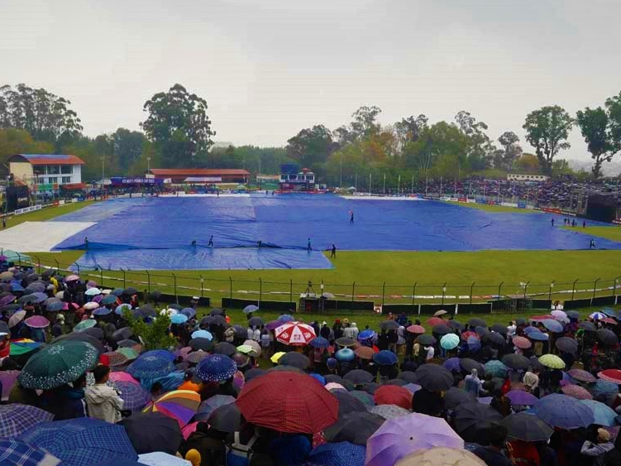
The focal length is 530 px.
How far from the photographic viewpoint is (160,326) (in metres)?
14.9

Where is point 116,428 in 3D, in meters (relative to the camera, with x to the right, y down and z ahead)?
(-2.09, 2.10, 5.67)

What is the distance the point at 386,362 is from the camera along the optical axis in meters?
13.4

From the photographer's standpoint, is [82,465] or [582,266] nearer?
[82,465]

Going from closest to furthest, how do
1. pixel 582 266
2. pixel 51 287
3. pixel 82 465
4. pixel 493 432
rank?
1. pixel 82 465
2. pixel 493 432
3. pixel 51 287
4. pixel 582 266

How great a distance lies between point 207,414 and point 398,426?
3.23 meters

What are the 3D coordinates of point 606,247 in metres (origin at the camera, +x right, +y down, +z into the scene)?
(23.05, 1.19, 41.77)

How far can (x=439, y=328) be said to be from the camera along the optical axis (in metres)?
16.3

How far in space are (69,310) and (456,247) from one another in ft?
98.6

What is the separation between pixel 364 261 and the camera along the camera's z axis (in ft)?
114

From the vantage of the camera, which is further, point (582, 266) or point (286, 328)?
point (582, 266)

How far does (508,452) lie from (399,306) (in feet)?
47.8

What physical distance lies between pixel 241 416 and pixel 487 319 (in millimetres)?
17017

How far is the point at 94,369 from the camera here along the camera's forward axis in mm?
7119

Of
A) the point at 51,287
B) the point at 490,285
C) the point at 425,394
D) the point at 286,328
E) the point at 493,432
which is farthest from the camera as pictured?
the point at 490,285

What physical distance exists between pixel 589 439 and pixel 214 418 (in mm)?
5875

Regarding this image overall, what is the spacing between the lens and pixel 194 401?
8519mm

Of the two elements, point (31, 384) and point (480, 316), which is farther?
point (480, 316)

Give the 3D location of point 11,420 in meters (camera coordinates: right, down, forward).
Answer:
(-3.31, 2.08, 5.84)

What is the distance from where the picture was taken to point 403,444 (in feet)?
19.6

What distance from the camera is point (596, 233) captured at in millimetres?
49426

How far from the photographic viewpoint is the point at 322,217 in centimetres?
5834

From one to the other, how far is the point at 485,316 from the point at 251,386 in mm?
17404
